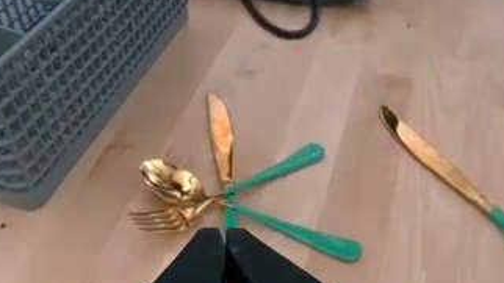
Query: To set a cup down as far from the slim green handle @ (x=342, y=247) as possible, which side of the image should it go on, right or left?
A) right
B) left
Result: B) left
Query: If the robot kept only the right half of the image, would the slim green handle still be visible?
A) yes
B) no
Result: A) yes
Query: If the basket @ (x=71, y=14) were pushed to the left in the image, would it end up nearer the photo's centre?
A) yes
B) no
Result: B) no
